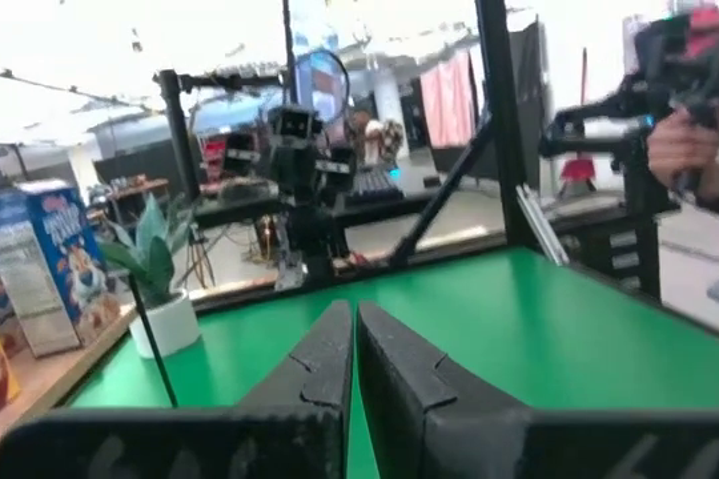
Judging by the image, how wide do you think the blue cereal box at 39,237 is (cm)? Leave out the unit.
7.5

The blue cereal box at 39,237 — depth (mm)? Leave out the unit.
302

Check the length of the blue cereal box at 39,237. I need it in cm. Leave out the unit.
12.2

